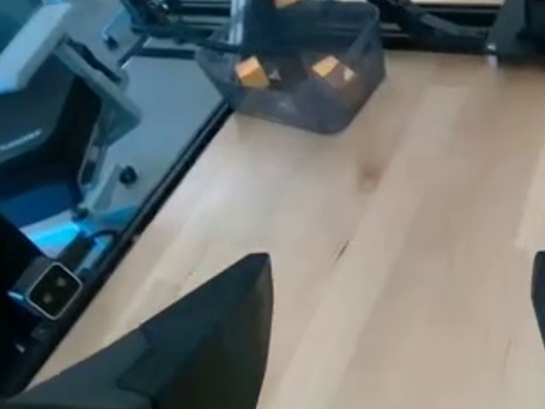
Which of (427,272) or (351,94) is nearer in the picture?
(427,272)

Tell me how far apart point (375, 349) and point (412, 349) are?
1.19 inches

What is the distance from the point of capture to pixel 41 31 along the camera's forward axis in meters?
1.16

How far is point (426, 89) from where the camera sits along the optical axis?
60.5 centimetres

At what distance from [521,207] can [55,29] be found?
1.02m

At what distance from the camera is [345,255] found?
50.3 centimetres

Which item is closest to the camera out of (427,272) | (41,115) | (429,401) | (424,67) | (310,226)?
(429,401)

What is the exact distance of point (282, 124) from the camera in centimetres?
65.6

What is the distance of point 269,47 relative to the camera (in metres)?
0.71

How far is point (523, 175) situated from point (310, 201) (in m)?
0.21

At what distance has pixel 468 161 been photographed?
519 mm

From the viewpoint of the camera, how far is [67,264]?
580mm

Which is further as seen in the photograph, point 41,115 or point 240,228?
point 41,115

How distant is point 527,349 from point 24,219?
3.967 feet

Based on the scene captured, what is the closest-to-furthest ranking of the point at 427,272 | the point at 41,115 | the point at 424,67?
the point at 427,272
the point at 424,67
the point at 41,115

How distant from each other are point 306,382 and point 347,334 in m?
0.05

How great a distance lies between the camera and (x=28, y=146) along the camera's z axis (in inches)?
47.31

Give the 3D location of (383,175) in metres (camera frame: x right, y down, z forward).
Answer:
(0.112, -0.029, 0.548)

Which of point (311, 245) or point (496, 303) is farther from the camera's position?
point (311, 245)

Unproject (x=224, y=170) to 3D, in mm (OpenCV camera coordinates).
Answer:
(-51, -39, 641)

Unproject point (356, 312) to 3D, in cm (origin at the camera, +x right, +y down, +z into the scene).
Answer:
(7.1, 9.0, 46.3)

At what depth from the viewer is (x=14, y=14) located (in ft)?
4.68

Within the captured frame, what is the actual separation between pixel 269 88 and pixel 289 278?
0.859ft
